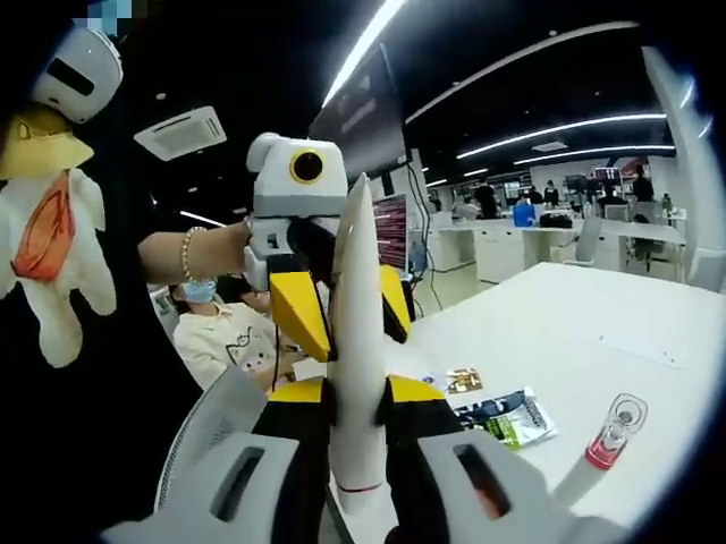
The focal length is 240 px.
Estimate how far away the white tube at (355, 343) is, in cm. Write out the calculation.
Physical span ≈ 2.1 cm
Edge pixels: (334, 343), (382, 343)
Apparent span = 382 - 334 = 48 px
Depth = focal length · physical span / apparent span = 240 · 2.1 / 48 = 10.5 cm
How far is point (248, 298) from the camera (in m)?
1.527
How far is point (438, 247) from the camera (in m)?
3.712
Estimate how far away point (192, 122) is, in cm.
175.8
